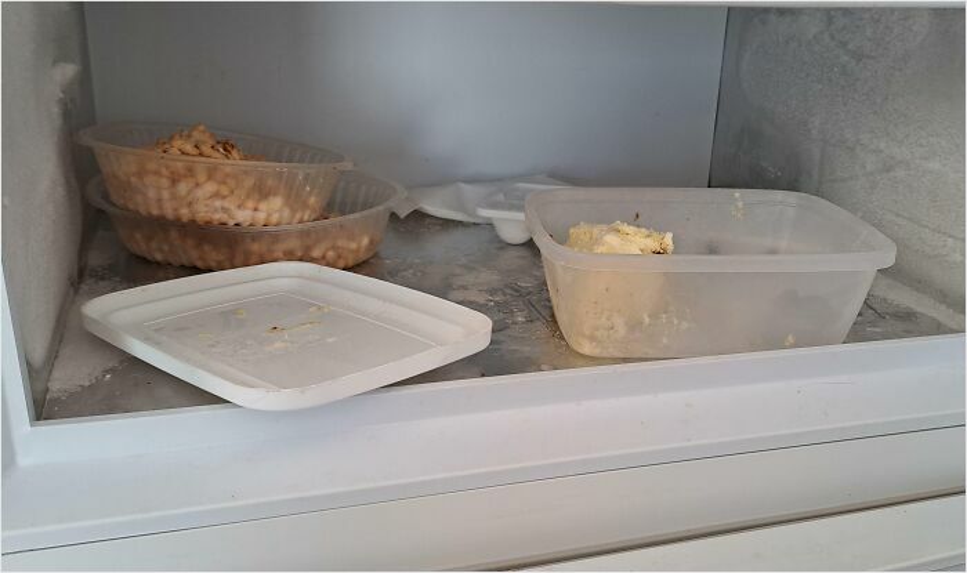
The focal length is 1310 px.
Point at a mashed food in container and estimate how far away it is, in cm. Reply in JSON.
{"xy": [614, 293], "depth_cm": 67.1}
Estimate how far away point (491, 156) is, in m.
0.97
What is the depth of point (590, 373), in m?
0.65
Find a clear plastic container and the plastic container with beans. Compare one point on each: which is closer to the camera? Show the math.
Clear plastic container: pixel (707, 271), depth ≈ 67.2 cm
Plastic container with beans: pixel (264, 240), depth ≈ 75.0 cm
Depths: 67.2 < 75.0
Closer: clear plastic container
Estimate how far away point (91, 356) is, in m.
0.65
